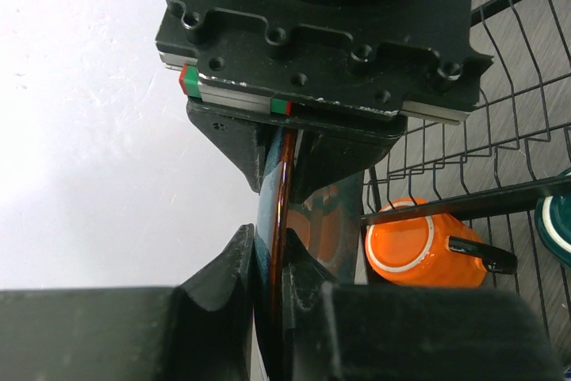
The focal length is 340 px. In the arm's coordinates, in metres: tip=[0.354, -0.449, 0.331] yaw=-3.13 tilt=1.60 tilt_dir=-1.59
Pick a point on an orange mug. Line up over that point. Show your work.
Orange mug: pixel (427, 252)
Where the gripper would land: (531, 363)
Error right in the picture ≈ -0.009 m
Error up in the picture ≈ 0.070 m
Picture right, in the arm's axes = (cos(yaw), sin(yaw)) = (cos(-3.13), sin(-3.13)) = (-1.000, -0.012)
Picture up, in the arm's axes = (-sin(yaw), cos(yaw)) = (0.012, -1.000)
Move = error right * picture right + error up * picture up = -0.009 * (-1.000, -0.012) + 0.070 * (0.012, -1.000) = (0.010, -0.070) m
Goal = tip + move = (0.354, -0.449) + (0.010, -0.070) = (0.364, -0.519) m
Length of the move = sqrt(0.010^2 + (-0.070)^2) = 0.071 m
Already lined up (within 0.02 m)? 0.071 >= 0.02, so no
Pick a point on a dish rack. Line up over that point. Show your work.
Dish rack: pixel (534, 130)
Where the gripper would land: (531, 363)
Error right in the picture ≈ 0.108 m
Error up in the picture ≈ 0.208 m
Picture right, in the arm's axes = (cos(yaw), sin(yaw)) = (cos(-3.13), sin(-3.13)) = (-1.000, -0.012)
Picture up, in the arm's axes = (-sin(yaw), cos(yaw)) = (0.012, -1.000)
Move = error right * picture right + error up * picture up = 0.108 * (-1.000, -0.012) + 0.208 * (0.012, -1.000) = (-0.106, -0.209) m
Goal = tip + move = (0.354, -0.449) + (-0.106, -0.209) = (0.248, -0.658) m
Length of the move = sqrt((-0.106)^2 + (-0.209)^2) = 0.234 m
Already lined up (within 0.02 m)? 0.234 >= 0.02, so no
